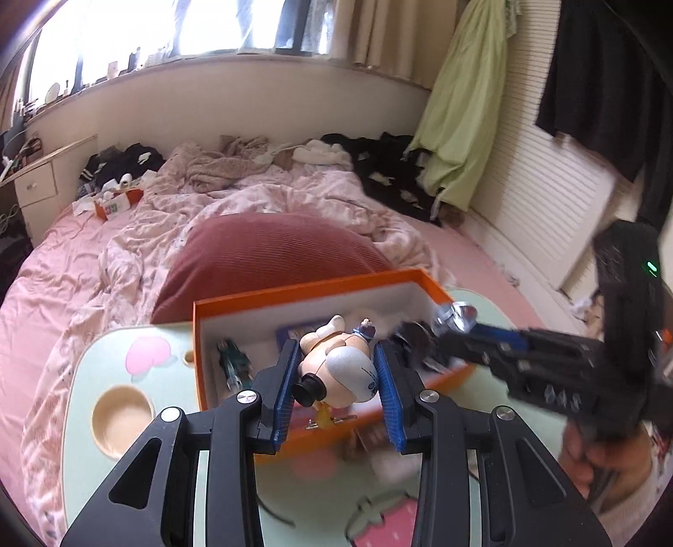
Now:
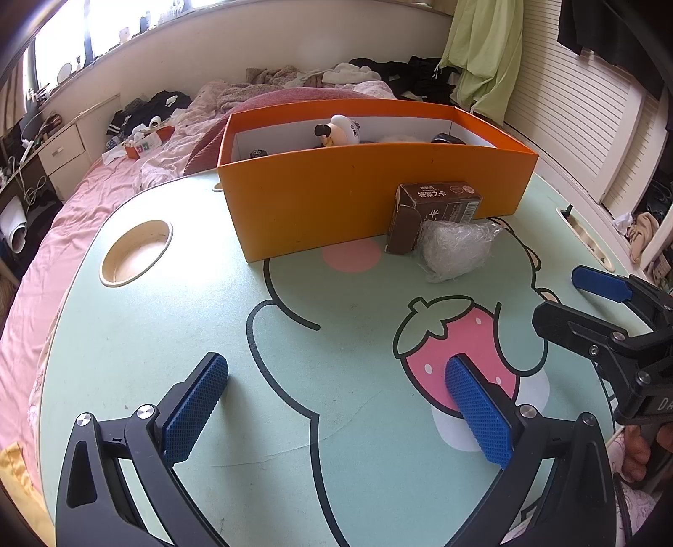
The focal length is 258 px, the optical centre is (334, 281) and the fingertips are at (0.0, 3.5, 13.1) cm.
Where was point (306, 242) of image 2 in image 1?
[279, 456]
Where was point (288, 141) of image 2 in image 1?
[255, 327]
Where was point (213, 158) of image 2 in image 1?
[180, 311]
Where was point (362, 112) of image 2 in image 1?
[327, 293]
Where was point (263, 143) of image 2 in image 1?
[231, 330]
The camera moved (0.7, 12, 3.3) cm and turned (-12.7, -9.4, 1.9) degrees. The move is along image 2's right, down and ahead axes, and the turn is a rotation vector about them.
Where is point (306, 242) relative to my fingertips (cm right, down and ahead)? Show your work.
Same point in image 1: (279, 456)
Lens distortion: too large to triangulate
Estimated depth ≈ 15.5 cm
Right of the camera = (x − centre x) × depth ÷ focal length = (306 − 334) × 15.5 ÷ 258 = -1.7 cm
Down from the camera = (y − centre y) × depth ÷ focal length = (242 − 281) × 15.5 ÷ 258 = -2.3 cm
Offset = (right, down, depth) − fingertips = (-1.7, -2.3, 15.5) − (0.0, 3.5, 13.1) = (-1.7, -5.8, 2.4) cm
Would the fingertips close on that exact spot? no
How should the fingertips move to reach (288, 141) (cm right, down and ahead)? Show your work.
Same point in image 1: (255, 327)
Lens distortion: too large to triangulate
Estimated depth ≈ 20.8 cm
Right of the camera ≈ -4.2 cm
Down from the camera ≈ -12.8 cm
Offset = (right, down, depth) − fingertips = (-4.2, -12.8, 20.8) − (0.0, 3.5, 13.1) = (-4.2, -16.3, 7.7) cm
Would the fingertips close on that exact spot? no
